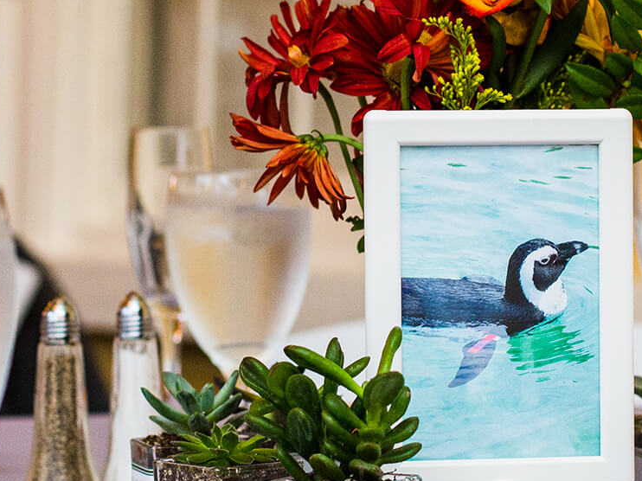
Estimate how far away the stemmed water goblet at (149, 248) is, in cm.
119.2
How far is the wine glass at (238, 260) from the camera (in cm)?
103.5
